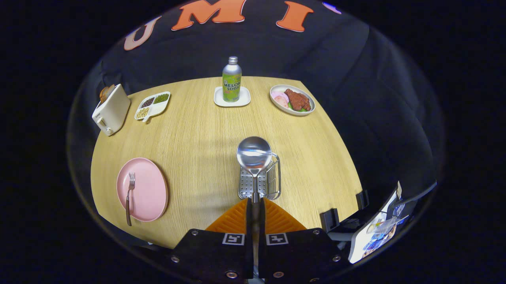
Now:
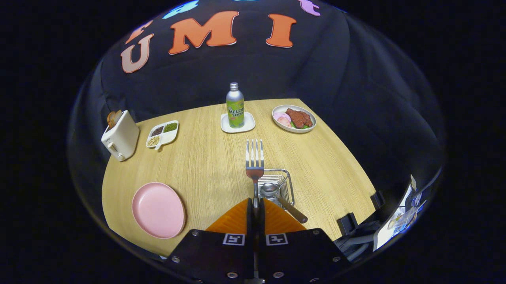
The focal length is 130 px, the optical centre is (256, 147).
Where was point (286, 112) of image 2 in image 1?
[285, 92]
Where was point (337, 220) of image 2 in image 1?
[320, 214]
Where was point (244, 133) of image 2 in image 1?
[238, 108]
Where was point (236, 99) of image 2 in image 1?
[233, 73]
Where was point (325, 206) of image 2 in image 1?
[311, 197]
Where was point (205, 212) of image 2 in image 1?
[188, 190]
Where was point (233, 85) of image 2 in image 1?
[232, 59]
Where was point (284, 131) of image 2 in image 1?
[279, 111]
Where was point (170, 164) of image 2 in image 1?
[157, 137]
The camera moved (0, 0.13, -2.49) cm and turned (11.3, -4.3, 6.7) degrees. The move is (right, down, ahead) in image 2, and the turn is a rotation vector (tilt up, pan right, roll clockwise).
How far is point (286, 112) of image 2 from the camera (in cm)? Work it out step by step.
In image 1: (285, 92)
Lens distortion: too large to triangulate
Depth ~ 57.9 cm
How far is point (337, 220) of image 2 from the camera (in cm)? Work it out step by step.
In image 1: (320, 214)
Lens distortion: too large to triangulate
Depth ~ 25.3 cm
